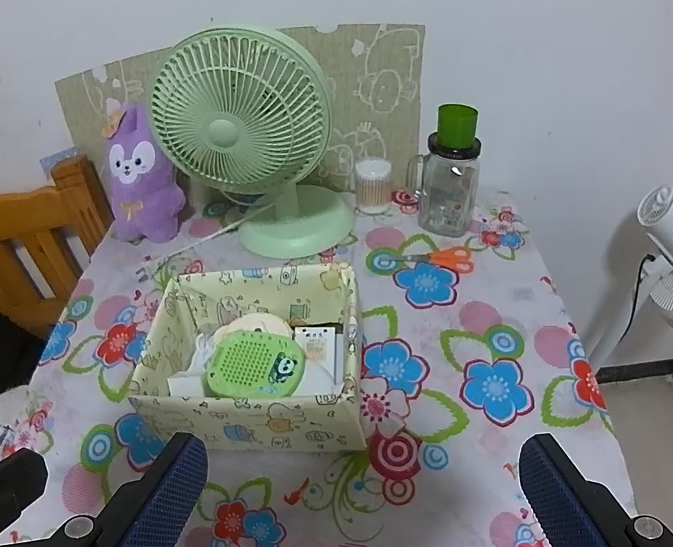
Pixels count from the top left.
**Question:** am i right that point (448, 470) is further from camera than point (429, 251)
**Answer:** no

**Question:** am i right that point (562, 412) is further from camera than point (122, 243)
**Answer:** no

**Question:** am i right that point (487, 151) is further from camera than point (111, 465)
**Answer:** yes

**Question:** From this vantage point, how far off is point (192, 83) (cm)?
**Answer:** around 39.8 cm

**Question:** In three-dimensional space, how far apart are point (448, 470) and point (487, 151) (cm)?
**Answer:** around 53.6 cm

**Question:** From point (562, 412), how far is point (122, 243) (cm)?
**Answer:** around 70.8 cm

